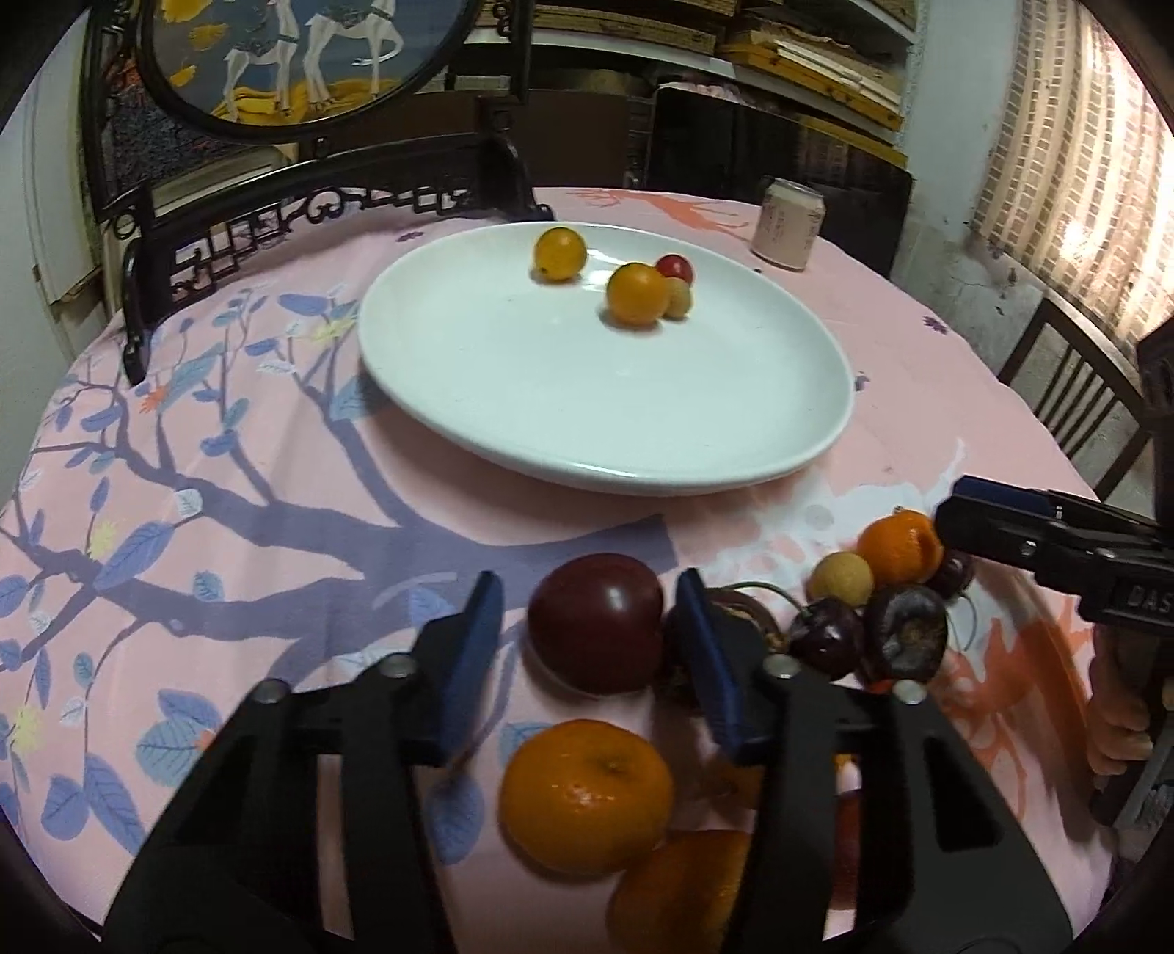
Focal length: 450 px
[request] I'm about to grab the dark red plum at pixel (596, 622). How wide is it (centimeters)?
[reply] 3.5
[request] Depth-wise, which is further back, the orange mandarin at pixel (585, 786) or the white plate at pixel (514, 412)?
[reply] white plate
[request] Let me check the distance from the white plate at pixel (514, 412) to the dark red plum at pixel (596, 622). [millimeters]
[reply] 110
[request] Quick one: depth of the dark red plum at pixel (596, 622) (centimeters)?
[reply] 10.4
